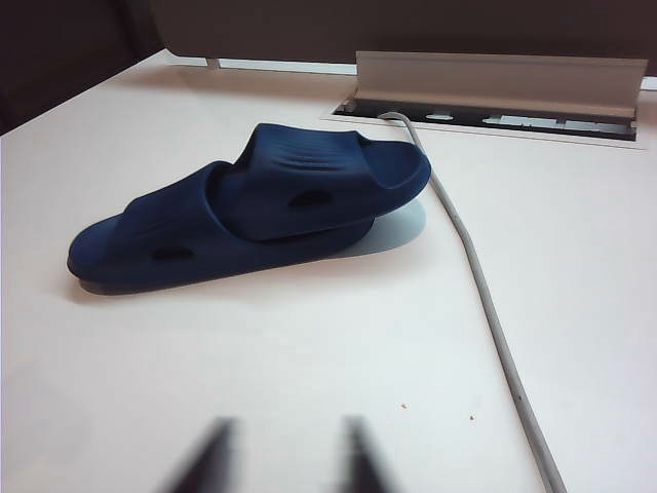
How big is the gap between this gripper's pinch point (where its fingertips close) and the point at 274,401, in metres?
0.236

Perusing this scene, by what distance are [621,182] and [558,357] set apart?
0.774 ft

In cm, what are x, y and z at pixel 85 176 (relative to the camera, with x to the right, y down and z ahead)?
(-32.4, -9.0, 61.1)

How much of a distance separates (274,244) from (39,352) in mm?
208

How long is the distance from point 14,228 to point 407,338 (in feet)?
1.528

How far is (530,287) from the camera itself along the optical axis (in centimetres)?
36.9

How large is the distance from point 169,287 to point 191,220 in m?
0.075

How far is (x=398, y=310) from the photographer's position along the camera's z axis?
36.8 cm

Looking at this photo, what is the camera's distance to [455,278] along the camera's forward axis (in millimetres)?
387

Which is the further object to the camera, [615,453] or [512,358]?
[512,358]

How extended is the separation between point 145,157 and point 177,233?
0.954 feet

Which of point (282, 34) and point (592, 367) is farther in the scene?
point (282, 34)

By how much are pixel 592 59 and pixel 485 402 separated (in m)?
0.463

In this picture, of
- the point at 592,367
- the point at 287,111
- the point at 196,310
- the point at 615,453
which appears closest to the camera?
the point at 615,453

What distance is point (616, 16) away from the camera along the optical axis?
0.542 meters

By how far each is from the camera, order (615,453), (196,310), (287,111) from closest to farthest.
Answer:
1. (615,453)
2. (196,310)
3. (287,111)

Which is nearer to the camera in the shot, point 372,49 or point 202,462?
point 202,462

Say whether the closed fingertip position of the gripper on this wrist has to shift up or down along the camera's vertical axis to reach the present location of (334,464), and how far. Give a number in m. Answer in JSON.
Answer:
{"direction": "down", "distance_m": 0.094}

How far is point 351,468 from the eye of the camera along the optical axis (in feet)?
0.909

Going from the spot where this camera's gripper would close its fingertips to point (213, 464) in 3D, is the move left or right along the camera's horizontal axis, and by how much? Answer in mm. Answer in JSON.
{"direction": "left", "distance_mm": 66}

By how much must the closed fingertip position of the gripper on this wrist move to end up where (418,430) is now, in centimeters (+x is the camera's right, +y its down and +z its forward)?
(6.1, 7.8, 19.5)

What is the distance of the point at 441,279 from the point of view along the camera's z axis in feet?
1.273

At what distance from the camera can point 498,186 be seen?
1.576ft

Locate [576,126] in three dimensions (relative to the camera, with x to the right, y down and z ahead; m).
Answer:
(0.284, -0.139, 0.551)

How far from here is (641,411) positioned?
28.2 cm

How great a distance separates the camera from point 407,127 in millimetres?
607

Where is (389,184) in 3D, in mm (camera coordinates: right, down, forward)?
(45, -49, 379)
